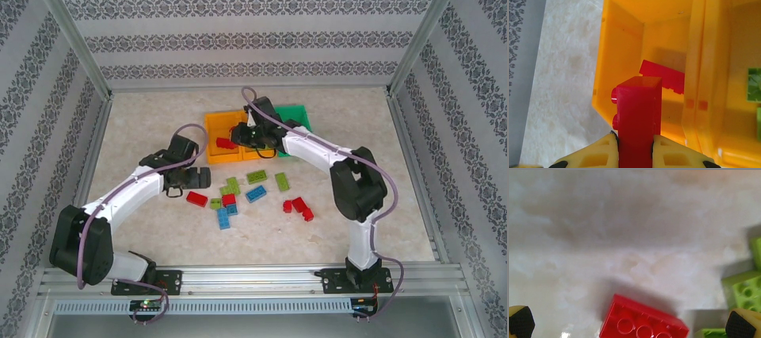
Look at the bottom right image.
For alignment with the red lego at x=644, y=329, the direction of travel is right.
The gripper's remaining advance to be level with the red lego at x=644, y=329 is 0.040 meters.
